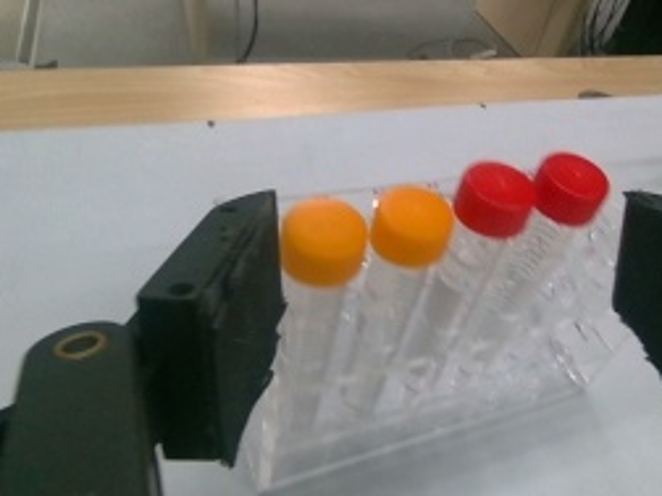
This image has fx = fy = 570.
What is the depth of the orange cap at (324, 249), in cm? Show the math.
Real size ≈ 2.1 cm
Endpoints: (324, 198), (324, 284)
Apparent size = 284 - 198 = 86 px
Depth = focal length × real size / apparent size = 570 × 2.1 / 86 = 13.9 cm
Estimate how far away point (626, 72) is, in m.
0.578
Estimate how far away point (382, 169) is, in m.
0.355
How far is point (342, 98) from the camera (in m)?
0.442
